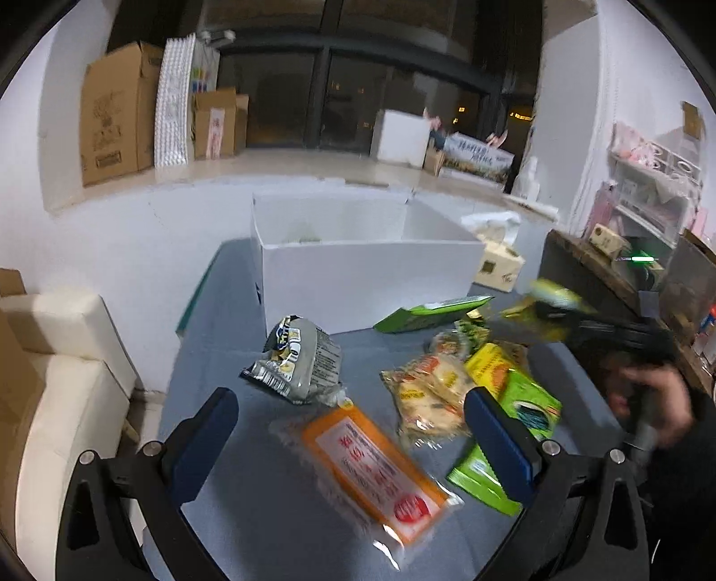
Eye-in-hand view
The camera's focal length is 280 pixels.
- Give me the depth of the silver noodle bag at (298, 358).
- 22.7 centimeters
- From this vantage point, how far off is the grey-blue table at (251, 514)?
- 15.5 centimeters
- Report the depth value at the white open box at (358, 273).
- 28.4 centimeters
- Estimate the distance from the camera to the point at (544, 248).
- 66.9 centimeters
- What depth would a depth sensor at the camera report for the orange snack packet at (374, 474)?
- 17.9 centimeters
